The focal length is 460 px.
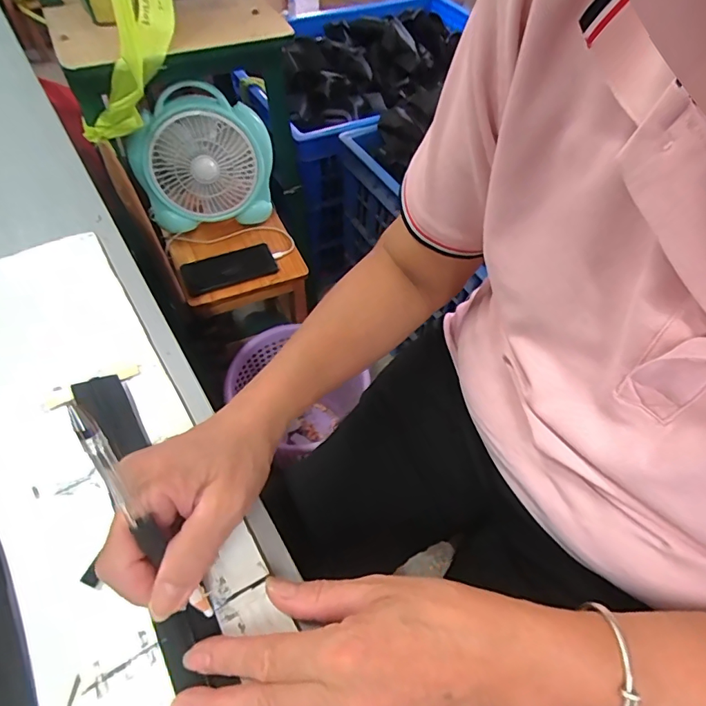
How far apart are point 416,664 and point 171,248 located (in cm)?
82.7

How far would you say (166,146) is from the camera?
80.1 cm

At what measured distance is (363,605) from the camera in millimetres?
247

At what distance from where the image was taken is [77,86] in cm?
65.7

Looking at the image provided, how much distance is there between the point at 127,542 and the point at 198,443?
0.059 m

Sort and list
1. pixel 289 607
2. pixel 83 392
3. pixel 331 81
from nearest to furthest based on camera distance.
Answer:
pixel 289 607, pixel 83 392, pixel 331 81

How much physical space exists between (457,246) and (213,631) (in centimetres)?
29.1

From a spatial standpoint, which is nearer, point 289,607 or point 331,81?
point 289,607

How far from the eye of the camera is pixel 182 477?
23.5cm

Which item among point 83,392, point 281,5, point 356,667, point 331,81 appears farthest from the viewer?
point 281,5

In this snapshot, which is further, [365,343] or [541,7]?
[365,343]

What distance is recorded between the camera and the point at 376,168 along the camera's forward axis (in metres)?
1.017

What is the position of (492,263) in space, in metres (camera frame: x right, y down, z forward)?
(0.089, -0.057, 0.294)

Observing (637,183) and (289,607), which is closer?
(637,183)

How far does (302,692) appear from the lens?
22.0 centimetres

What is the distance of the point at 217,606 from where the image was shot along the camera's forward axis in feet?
0.868

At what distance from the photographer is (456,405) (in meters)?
0.460

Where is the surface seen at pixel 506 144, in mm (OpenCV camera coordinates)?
(80, -109, 240)

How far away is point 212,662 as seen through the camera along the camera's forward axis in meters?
0.239

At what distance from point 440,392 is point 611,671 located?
27.0 centimetres

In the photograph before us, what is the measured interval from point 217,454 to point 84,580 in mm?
109

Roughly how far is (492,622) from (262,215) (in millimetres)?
826

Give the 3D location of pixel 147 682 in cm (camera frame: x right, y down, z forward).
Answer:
(-10.9, 17.4, 24.3)
